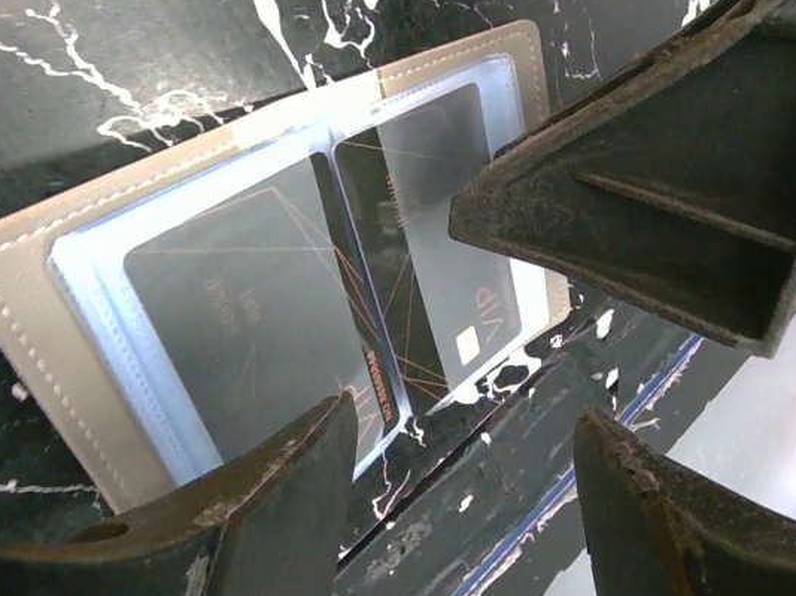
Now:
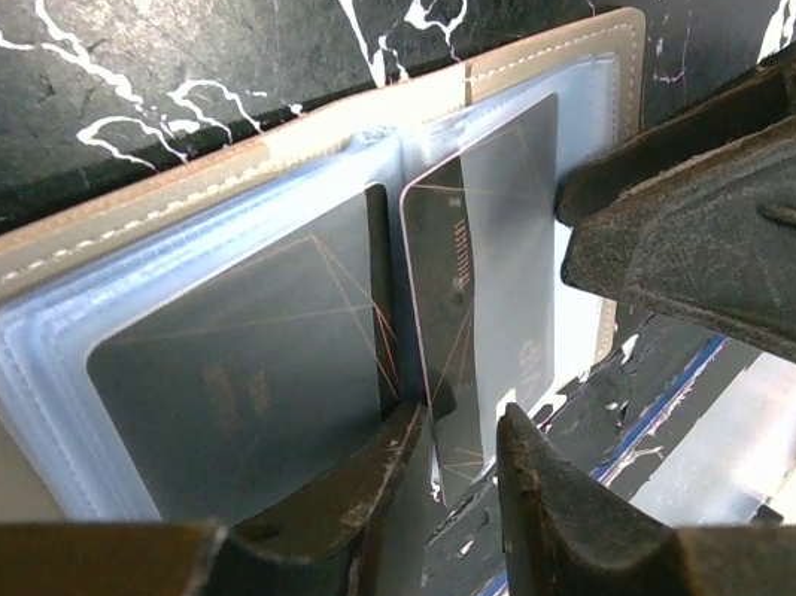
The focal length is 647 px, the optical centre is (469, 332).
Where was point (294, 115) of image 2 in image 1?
[247, 112]
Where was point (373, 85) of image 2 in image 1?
[305, 89]
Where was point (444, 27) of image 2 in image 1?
[358, 45]
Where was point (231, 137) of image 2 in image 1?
[202, 129]
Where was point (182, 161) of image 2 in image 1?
[169, 145]
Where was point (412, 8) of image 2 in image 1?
[329, 33]
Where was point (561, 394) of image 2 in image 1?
[533, 354]
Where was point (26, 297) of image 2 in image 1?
[68, 232]
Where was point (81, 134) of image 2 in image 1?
[100, 128]
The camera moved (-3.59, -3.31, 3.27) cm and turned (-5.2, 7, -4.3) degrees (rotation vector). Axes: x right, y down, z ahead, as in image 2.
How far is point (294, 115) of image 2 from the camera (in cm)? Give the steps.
Same point in image 1: (247, 112)
Lens distortion: small
Corrected for the turn = (247, 112) rotated by (5.2, -7, 4.3) degrees = (165, 10)
Parallax in x = 165 - 294 = -129 px
Pixels from centre = 165 - 469 = -304 px
Depth = (focal length * move right - pixels from centre * move ahead) / parallax = (647 * (-3.59) - (-304) * 3.27) / (-129) = (-2322.73 - (-994.08)) / (-129) = -1328.65 / (-129) = 10.3 cm
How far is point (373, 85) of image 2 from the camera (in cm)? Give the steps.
Same point in image 1: (305, 89)
Lens distortion: small
Corrected for the turn = (305, 89) rotated by (5.2, -7, 4.3) degrees = (232, -8)
Parallax in x = 232 - 373 = -141 px
Pixels from centre = 232 - 469 = -237 px
Depth = (focal length * move right - pixels from centre * move ahead) / parallax = (647 * (-3.59) - (-237) * 3.27) / (-141) = (-2322.73 - (-774.99)) / (-141) = -1547.74 / (-141) = 11.0 cm
